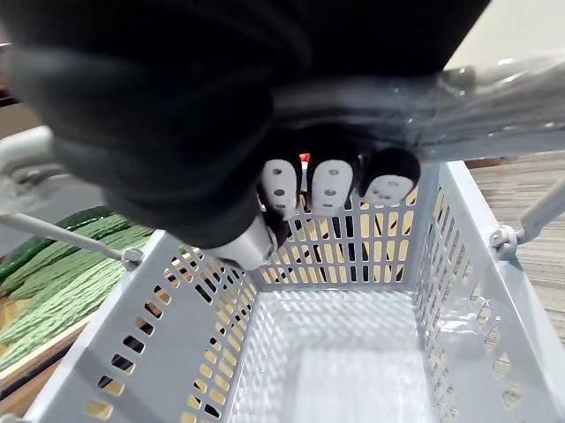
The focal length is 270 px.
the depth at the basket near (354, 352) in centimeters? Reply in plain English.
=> Depth: 31.2 cm.
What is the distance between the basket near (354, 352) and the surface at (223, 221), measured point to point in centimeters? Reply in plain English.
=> They're about 30.5 cm apart.
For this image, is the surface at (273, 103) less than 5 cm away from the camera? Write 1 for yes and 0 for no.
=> 0
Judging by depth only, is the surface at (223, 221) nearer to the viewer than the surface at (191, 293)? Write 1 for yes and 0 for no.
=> 1
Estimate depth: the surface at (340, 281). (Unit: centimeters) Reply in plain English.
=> Depth: 36.3 cm.
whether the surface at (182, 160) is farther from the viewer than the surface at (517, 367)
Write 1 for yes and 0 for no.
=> 0
